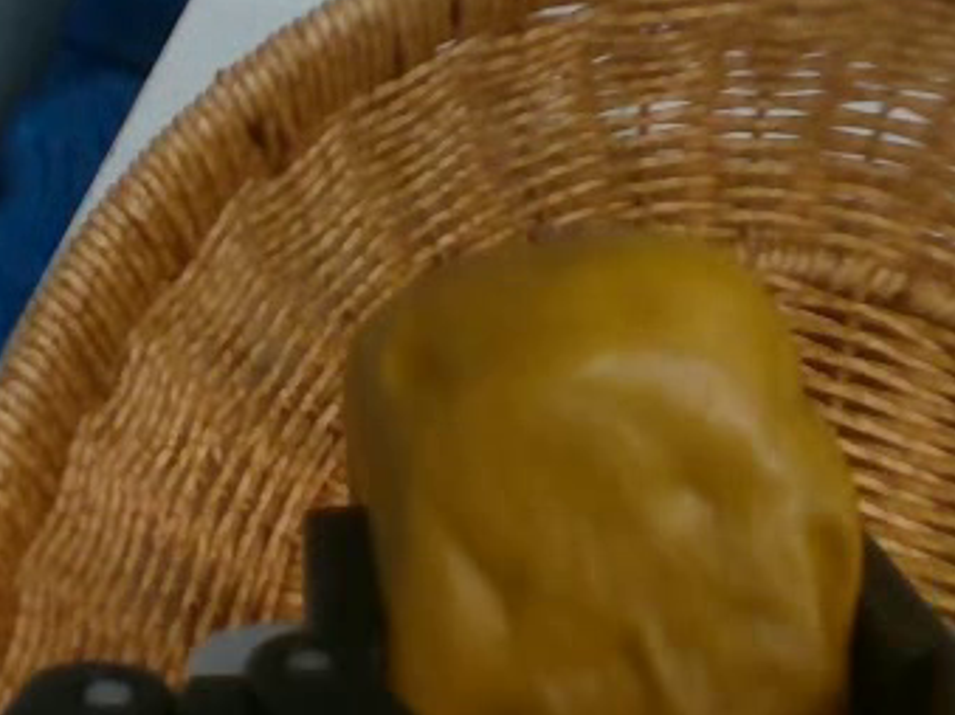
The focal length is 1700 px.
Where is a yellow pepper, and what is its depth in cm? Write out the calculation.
Location: (604, 485)
Opposite edges: (377, 563), (858, 536)
Size in pixels = √((858 − 377)² + (563 − 536)²) = 482 px
Physical size ≈ 4.3 cm
Distance from the camera = focal length × physical size ÷ size in pixels = 1700 × 4.3 ÷ 482 = 15.2 cm
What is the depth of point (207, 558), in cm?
30.9
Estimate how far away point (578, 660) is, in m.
0.144
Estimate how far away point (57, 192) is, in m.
0.661
